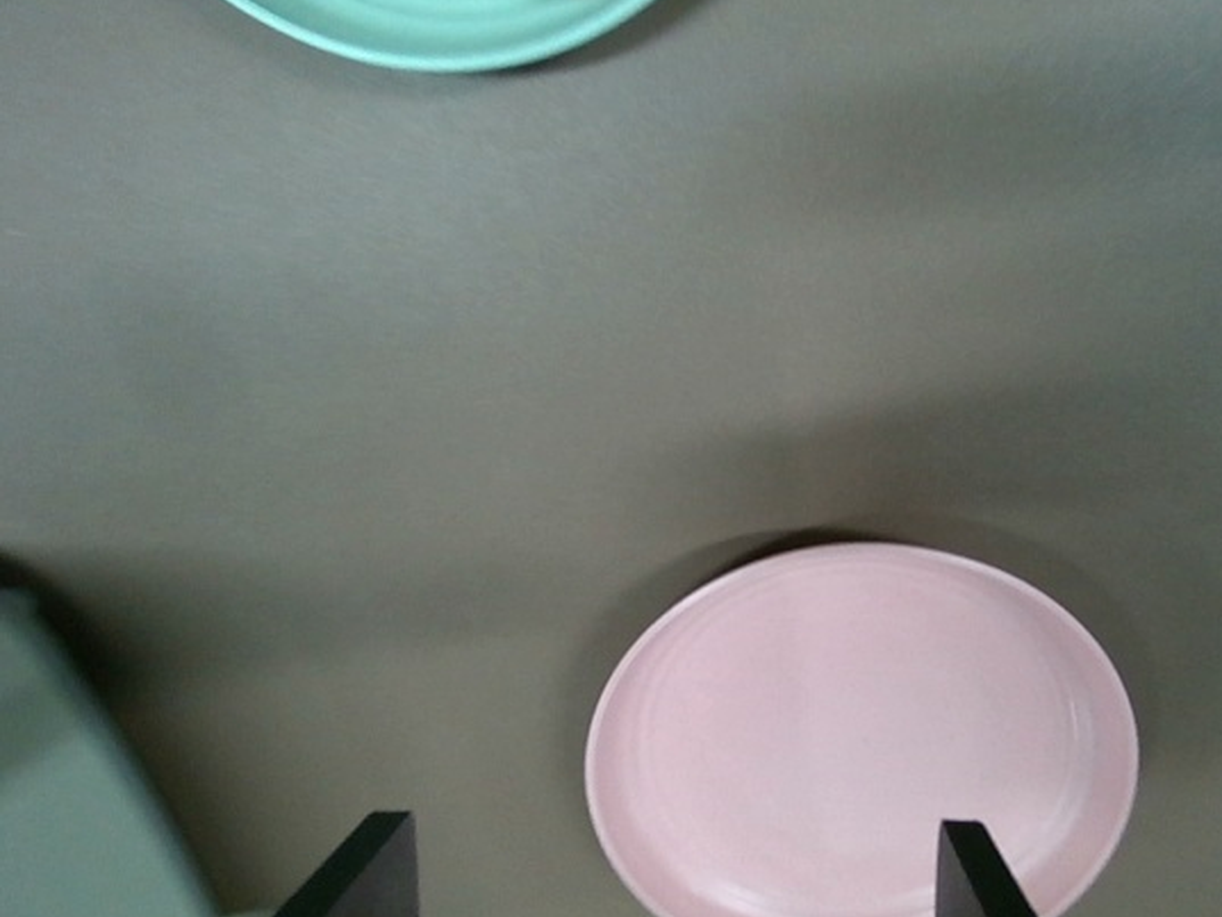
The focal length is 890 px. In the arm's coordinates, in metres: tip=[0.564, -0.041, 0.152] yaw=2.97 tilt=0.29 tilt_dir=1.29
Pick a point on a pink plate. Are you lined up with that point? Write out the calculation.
Pink plate: at (861, 756)
Going straight down, the gripper lands at: (717, 546)
Offset right in the picture ≈ 0.053 m
Offset up in the picture ≈ -0.089 m
Picture right, in the arm's axes = (cos(yaw), sin(yaw)) = (cos(2.97), sin(2.97)) = (-0.985, 0.171)
Picture up, in the arm's axes = (-sin(yaw), cos(yaw)) = (-0.171, -0.985)
Move = offset right * picture right + offset up * picture up = 0.053 * (-0.985, 0.171) + (-0.089) * (-0.171, -0.985) = (-0.037, 0.097) m
Goal = tip + move = (0.564, -0.041) + (-0.037, 0.097) = (0.527, 0.056) m
Distance to move = sqrt((-0.037)^2 + 0.097^2) = 0.104 m
Lined up (within 0.02 m)? 0.104 >= 0.02, so no
